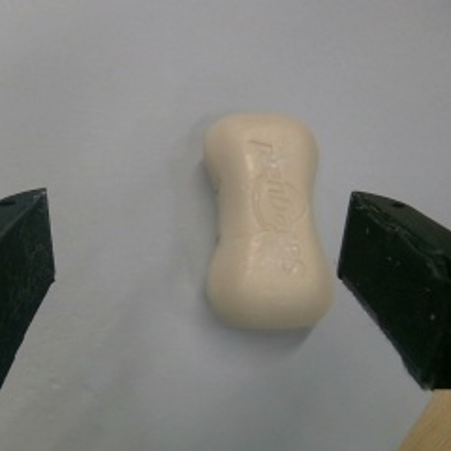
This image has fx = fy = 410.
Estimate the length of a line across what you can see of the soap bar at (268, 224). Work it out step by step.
Actual size ≈ 8.9 cm
Opposite edges: (267, 115), (270, 327)
Apparent size = √((270 - 267)² + (327 - 115)²) = 212 px
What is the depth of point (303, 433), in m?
0.167
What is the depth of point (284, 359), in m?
0.175
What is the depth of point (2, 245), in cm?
8.1
